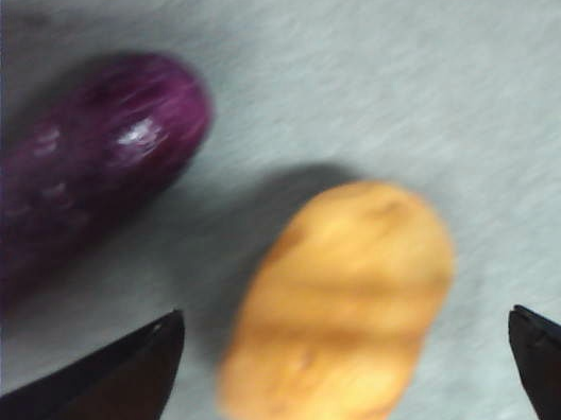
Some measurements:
What is the forward (approach-axis) distance from the jaw tips to the dark purple eggplant, in m?
0.029
What's the left-right and up-down distance between where the gripper is pointing and the dark purple eggplant, in m?
0.077 to the left, 0.039 up
Figure out the distance from the fingertips to the tan-orange potato. Answer in m.
0.003
